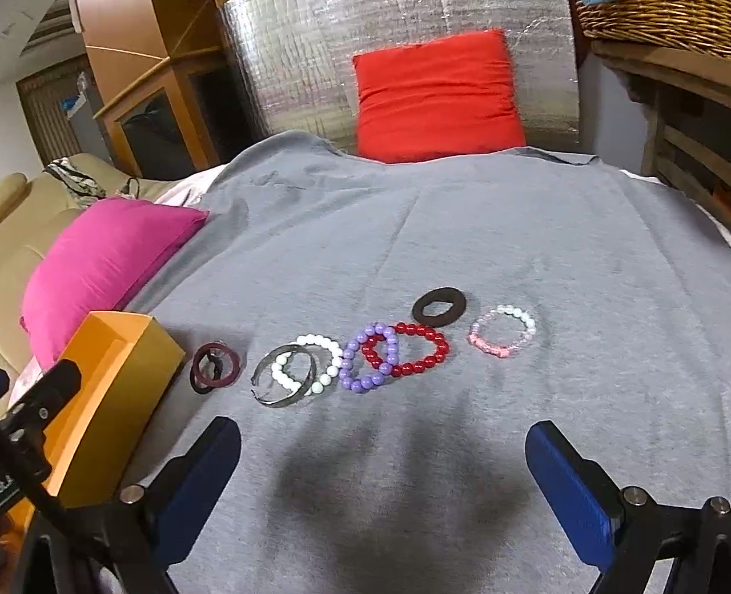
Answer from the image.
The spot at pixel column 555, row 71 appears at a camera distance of 26.8 inches.
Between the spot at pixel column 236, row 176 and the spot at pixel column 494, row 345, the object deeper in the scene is the spot at pixel column 236, row 176.
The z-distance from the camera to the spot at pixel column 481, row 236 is 15.2 inches.
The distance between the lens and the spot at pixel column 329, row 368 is 11.2 inches.
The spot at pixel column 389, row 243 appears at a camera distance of 16.5 inches.
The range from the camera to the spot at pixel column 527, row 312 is 11.0 inches.
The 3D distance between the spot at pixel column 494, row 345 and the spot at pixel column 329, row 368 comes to 5.3 inches.
